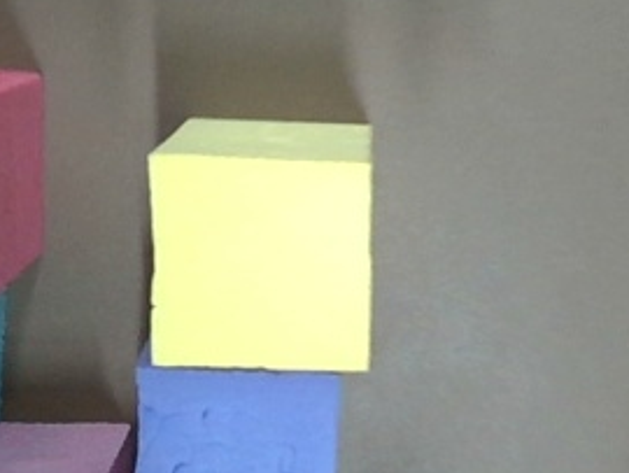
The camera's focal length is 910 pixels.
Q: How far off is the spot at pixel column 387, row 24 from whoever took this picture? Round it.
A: 29 cm
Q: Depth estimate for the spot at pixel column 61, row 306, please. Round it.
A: 32 cm
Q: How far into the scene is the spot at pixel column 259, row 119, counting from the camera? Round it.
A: 30 cm
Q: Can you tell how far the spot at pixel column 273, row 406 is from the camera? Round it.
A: 27 cm
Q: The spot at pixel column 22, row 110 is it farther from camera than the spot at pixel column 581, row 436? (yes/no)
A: No
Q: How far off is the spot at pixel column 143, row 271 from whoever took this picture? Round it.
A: 31 cm
